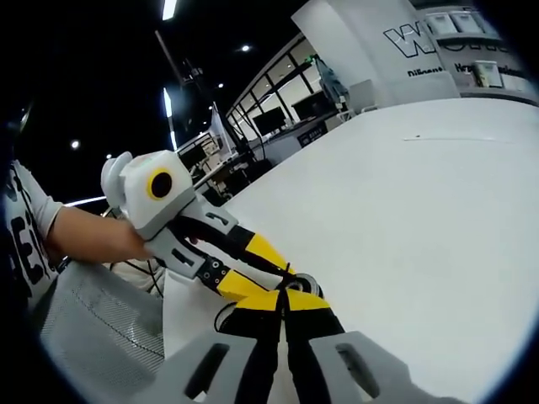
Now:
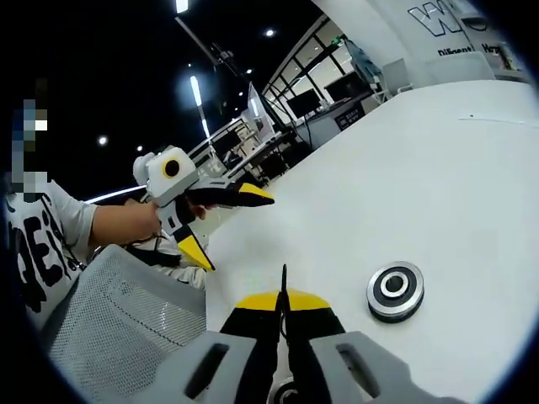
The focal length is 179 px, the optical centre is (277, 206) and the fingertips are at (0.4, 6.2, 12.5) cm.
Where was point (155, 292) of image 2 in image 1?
[123, 300]
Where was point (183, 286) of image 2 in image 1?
[147, 296]
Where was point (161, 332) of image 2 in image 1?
[131, 338]
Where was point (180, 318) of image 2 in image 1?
[145, 328]
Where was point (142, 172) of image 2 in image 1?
[114, 185]
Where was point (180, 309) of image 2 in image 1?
[145, 318]
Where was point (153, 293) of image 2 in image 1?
[122, 301]
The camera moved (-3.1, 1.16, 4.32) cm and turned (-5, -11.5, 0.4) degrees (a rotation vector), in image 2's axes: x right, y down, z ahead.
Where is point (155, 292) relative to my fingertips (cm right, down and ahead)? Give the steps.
In image 1: (123, 300)
Lens distortion: too large to triangulate
Depth by eye ≈ 20.0 cm
Right of the camera ≈ -18.4 cm
Down from the camera ≈ 13.0 cm
Offset = (right, down, depth) - fingertips = (-18.4, 13.0, 20.0) - (0.4, 6.2, 12.5) = (-18.8, 6.8, 7.5) cm
Between the fingers? no
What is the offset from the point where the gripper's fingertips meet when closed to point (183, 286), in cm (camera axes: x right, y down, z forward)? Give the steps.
In image 1: (147, 296)
Lens distortion: too large to triangulate
Depth by eye ≈ 25.3 cm
Right of the camera ≈ -16.1 cm
Down from the camera ≈ 13.7 cm
Offset = (right, down, depth) - fingertips = (-16.1, 13.7, 25.3) - (0.4, 6.2, 12.5) = (-16.5, 7.5, 12.8) cm
Between the fingers? no
